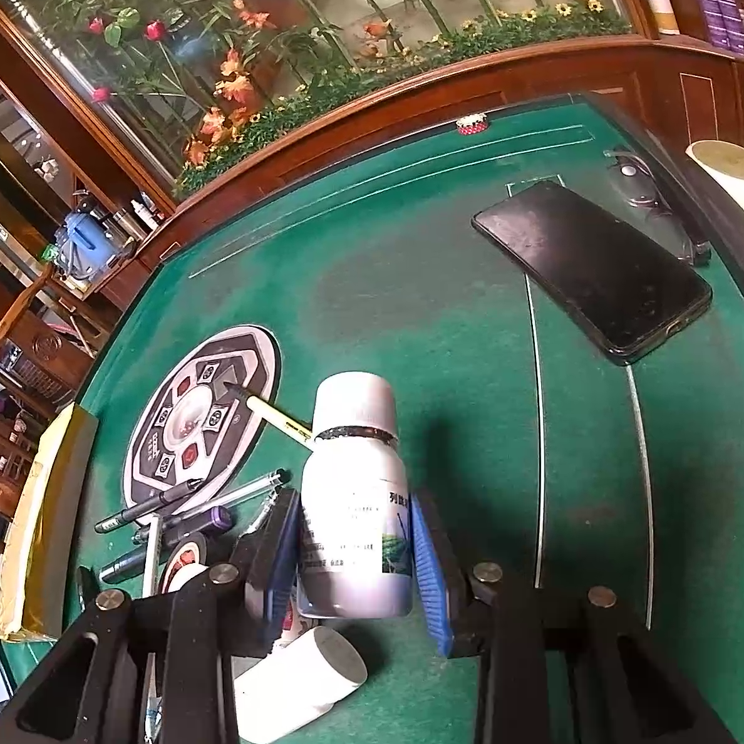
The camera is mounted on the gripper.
- How much is the width of the white bottle? Give it in mm. A rough figure will do.
- around 30 mm
- What is the true 3D distance from the black phone at column 589, row 268 to the white bottle at column 354, row 503? Give it in mm. A rough figure will do.
- around 167 mm
- How far off is the white bottle from whoever took this picture? Give it in mm. A rough figure will do.
- around 94 mm
